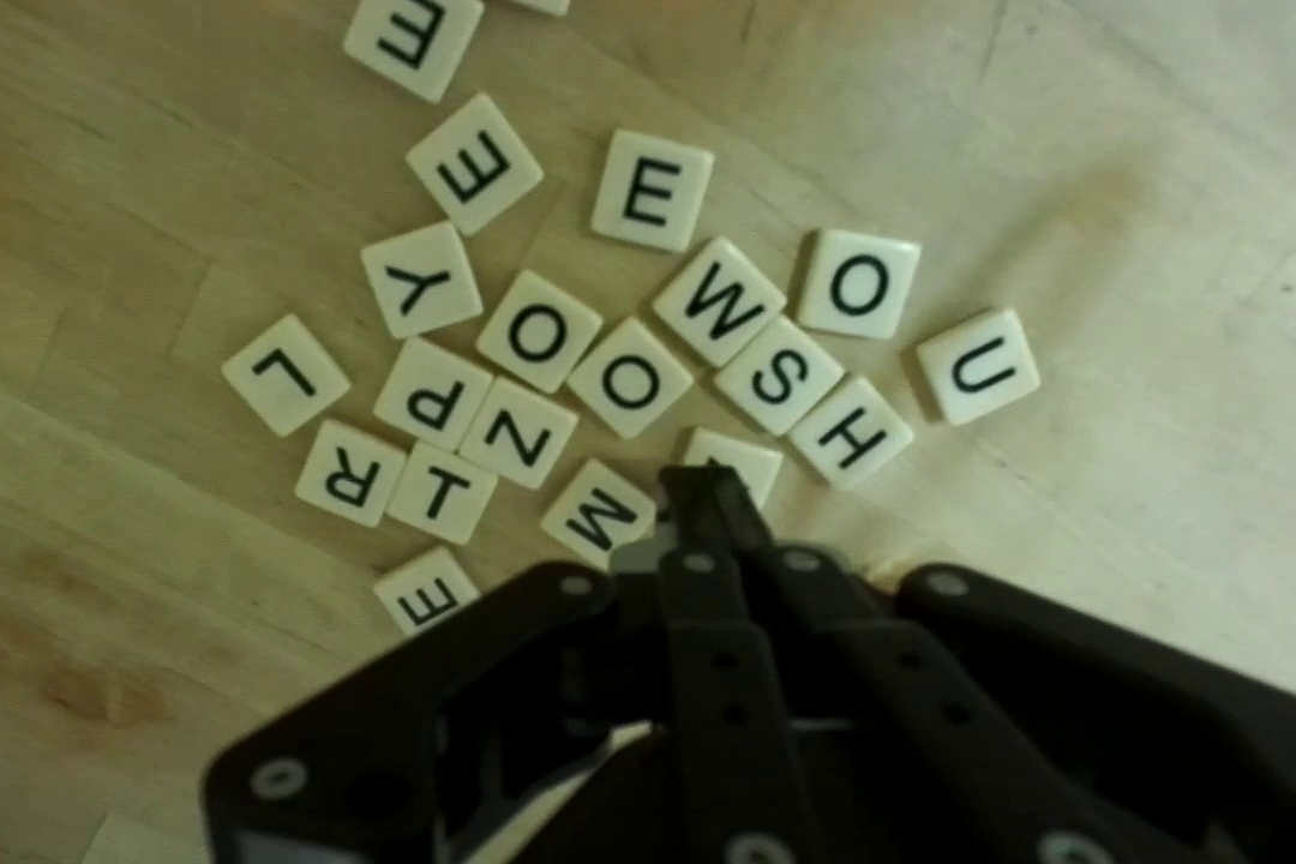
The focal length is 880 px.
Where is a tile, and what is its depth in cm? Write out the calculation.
Pixel: (477, 169)
Edges: (442, 123), (507, 207)
Size in the image = √((507 − 442)² + (207 − 123)²) = 106 px
Real size ≈ 1.8 cm
Distance from the camera = focal length × real size ÷ size in the image = 880 × 1.8 ÷ 106 = 14.9 cm
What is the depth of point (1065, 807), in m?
0.073
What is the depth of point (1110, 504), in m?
0.186
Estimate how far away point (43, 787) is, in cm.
21.8
